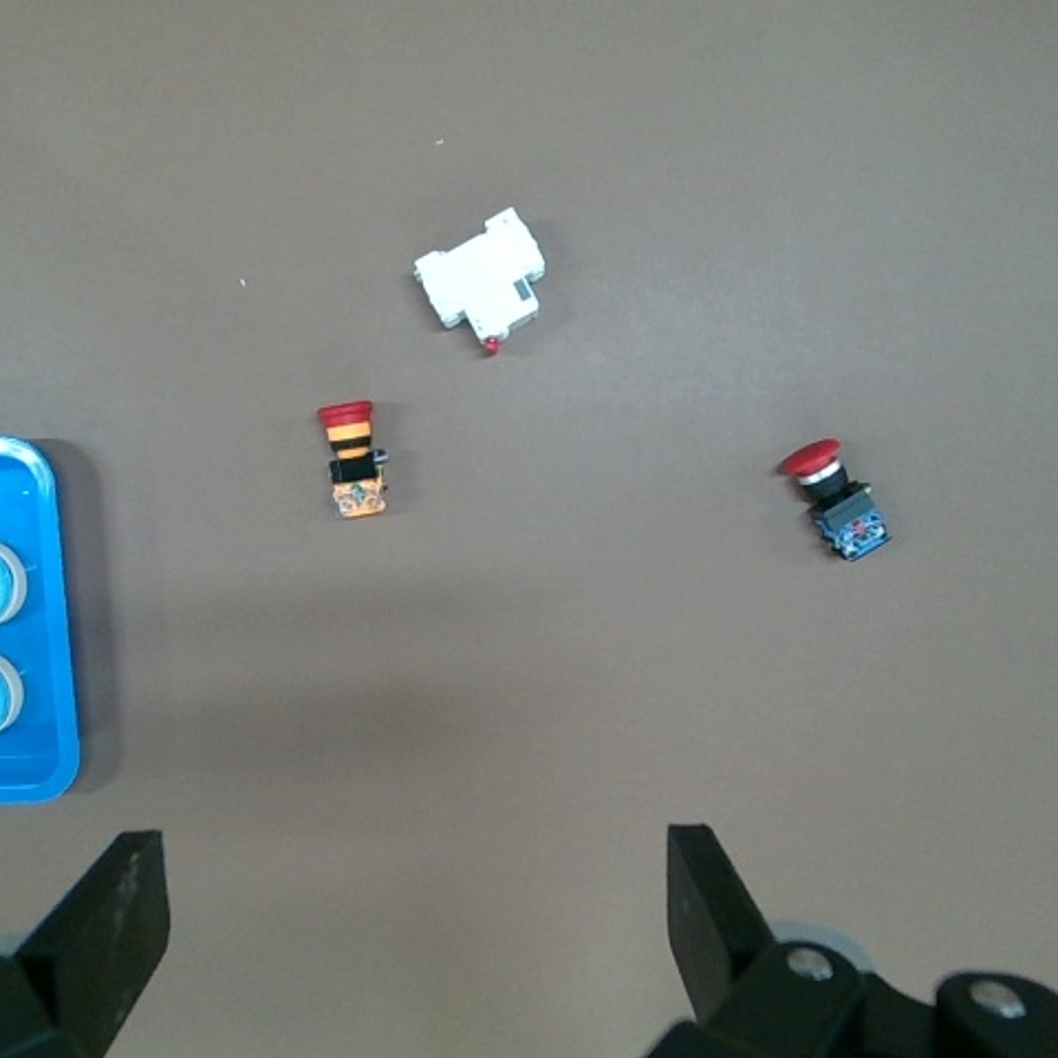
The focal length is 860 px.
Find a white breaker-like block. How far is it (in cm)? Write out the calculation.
Location: (479, 281)
Edges: (438, 312), (541, 253)
Span in pixels = sqrt((541 - 438)**2 + (312 - 253)**2) = 119 px
Real span ~ 7.7 cm
Depth = focal length * real span / span in pixels = 860 * 7.7 / 119 = 55.6 cm
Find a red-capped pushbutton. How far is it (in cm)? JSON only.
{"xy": [823, 452], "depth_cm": 55.8}
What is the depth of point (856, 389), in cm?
58.0
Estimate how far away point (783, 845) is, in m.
0.613
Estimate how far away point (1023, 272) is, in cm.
56.6
